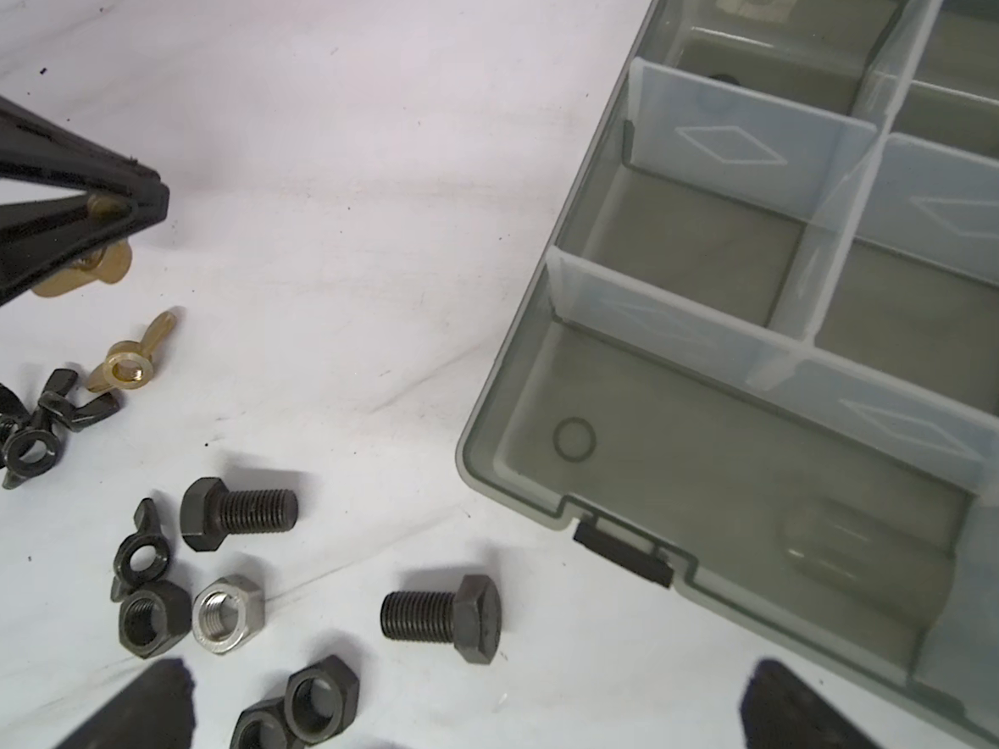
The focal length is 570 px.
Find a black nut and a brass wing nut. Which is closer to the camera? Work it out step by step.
Black nut: pixel (321, 689), depth ~ 21.4 cm
Brass wing nut: pixel (129, 364), depth ~ 25.7 cm
Comparison: 21.4 < 25.7
Closer to the camera: black nut
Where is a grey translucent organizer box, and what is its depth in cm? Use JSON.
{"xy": [891, 382], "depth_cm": 14.4}
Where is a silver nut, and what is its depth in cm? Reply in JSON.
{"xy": [230, 601], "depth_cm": 22.9}
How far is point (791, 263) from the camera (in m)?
0.209
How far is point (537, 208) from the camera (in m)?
0.237
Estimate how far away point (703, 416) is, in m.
0.206
